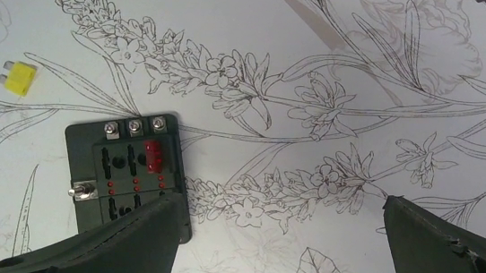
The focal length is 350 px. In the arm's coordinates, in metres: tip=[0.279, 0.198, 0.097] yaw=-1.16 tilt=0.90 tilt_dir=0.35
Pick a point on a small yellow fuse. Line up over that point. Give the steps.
Small yellow fuse: pixel (19, 79)
Going straight down, the gripper lands at: (271, 191)
Offset right in the picture ≈ -0.161 m
Offset up in the picture ≈ 0.073 m
Picture right, in the arm's axes = (cos(yaw), sin(yaw)) = (cos(-1.16), sin(-1.16)) = (0.399, -0.917)
Picture up, in the arm's axes = (-sin(yaw), cos(yaw)) = (0.917, 0.399)
Move = offset right * picture right + offset up * picture up = -0.161 * (0.399, -0.917) + 0.073 * (0.917, 0.399) = (0.003, 0.177) m
Goal = tip + move = (0.279, 0.198) + (0.003, 0.177) = (0.282, 0.375) m
Distance to move = sqrt(0.003^2 + 0.177^2) = 0.177 m
Lined up before moving (within 0.02 m)? 0.177 >= 0.02, so no
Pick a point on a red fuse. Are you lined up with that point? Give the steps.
Red fuse: pixel (154, 161)
Going straight down, the gripper lands at: (271, 191)
Offset right in the picture ≈ -0.069 m
Offset up in the picture ≈ 0.019 m
Picture right, in the arm's axes = (cos(yaw), sin(yaw)) = (cos(-1.16), sin(-1.16)) = (0.399, -0.917)
Picture up, in the arm's axes = (-sin(yaw), cos(yaw)) = (0.917, 0.399)
Move = offset right * picture right + offset up * picture up = -0.069 * (0.399, -0.917) + 0.019 * (0.917, 0.399) = (-0.010, 0.071) m
Goal = tip + move = (0.279, 0.198) + (-0.010, 0.071) = (0.269, 0.269) m
Distance to move = sqrt((-0.010)^2 + 0.071^2) = 0.072 m
Lined up (within 0.02 m)? 0.072 >= 0.02, so no
